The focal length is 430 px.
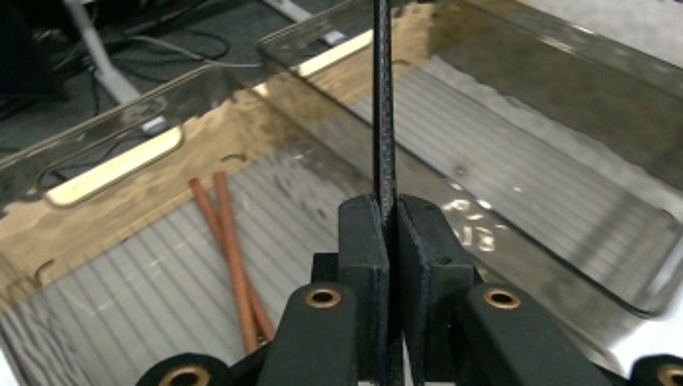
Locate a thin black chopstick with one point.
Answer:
[382, 87]

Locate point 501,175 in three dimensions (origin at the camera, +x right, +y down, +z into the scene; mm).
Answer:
(115, -13, 304)

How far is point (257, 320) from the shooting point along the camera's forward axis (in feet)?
0.769

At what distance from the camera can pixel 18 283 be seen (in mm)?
229

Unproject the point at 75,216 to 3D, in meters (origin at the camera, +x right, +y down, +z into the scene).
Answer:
(-0.158, 0.014, 0.253)

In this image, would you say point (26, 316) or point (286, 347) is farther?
point (26, 316)

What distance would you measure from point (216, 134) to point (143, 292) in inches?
4.38

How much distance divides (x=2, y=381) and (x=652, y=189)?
0.416 metres

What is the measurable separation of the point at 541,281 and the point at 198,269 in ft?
0.619

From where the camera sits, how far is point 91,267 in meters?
0.257

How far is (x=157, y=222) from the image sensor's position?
27.8cm

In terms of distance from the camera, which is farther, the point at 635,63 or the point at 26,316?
the point at 635,63

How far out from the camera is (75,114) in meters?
1.370

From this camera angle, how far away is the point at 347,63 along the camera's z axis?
0.346 metres

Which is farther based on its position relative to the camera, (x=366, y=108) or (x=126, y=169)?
(x=366, y=108)

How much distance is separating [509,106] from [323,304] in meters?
0.321

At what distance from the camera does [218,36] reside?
164.9cm

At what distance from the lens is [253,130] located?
0.281 metres
